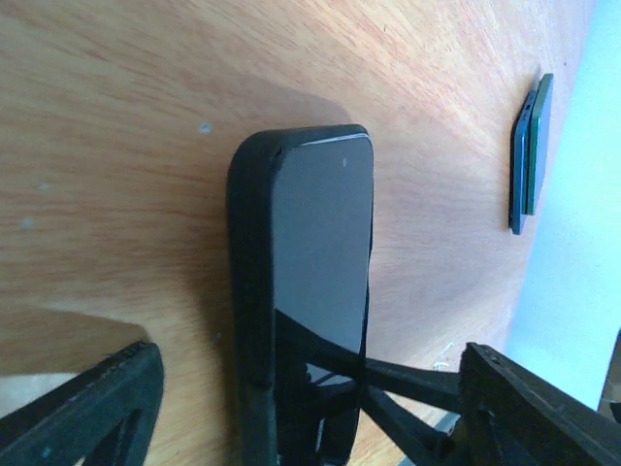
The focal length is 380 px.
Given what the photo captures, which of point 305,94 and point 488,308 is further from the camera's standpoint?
point 488,308

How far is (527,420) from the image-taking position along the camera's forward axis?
6.4 cm

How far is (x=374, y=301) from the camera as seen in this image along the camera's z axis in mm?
194

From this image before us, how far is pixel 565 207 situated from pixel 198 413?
2.230 feet

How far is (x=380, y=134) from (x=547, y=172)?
0.535 m

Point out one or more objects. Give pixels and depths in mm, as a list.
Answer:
- black phone case [250, 282]: 101 mm

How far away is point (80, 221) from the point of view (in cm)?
7.8

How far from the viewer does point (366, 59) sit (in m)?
0.143

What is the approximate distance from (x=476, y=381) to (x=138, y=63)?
99mm

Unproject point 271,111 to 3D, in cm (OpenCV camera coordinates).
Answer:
(-1.1, -3.5, 11.1)

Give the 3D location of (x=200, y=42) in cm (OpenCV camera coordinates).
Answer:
(-2.5, -4.5, 8.9)

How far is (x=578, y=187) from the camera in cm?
60.4

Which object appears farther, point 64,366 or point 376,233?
point 376,233

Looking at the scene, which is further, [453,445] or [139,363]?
[453,445]

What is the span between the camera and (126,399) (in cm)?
7.6

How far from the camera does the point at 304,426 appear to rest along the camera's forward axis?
132 millimetres

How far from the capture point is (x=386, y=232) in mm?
189
